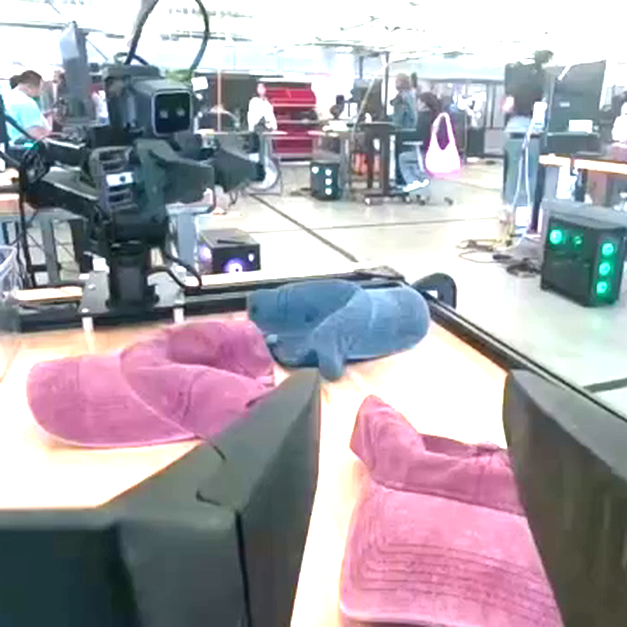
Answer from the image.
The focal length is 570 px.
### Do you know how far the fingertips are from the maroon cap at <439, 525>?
~0.213 m

